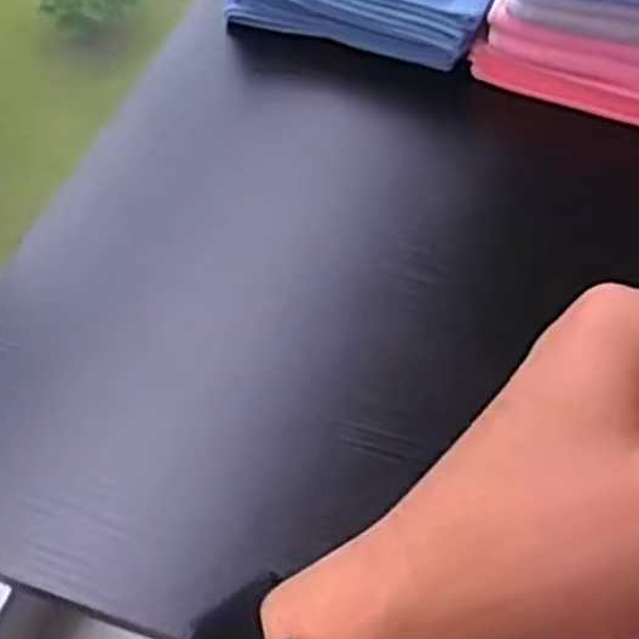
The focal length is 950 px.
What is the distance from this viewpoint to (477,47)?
638 mm

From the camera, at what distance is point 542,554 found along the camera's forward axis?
225 mm

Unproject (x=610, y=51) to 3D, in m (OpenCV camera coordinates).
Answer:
(0.194, -0.178, 0.608)

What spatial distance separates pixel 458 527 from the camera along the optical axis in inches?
9.08

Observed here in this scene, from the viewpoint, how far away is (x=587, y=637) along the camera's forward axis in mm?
227

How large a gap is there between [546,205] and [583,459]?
25.18 inches

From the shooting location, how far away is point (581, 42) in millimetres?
611

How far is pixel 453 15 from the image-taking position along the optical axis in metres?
0.61

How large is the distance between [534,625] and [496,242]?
690 mm

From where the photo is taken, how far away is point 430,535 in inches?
9.22

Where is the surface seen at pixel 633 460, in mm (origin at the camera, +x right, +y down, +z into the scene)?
(74, 33, 226)

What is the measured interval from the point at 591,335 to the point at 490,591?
0.07 m

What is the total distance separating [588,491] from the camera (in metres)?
0.22

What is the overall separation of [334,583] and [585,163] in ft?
2.01

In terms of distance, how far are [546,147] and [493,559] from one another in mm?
626

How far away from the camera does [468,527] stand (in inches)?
9.02

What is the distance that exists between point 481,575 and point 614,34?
470 mm

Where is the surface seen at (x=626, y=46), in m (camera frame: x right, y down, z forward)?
(0.203, -0.179, 0.601)
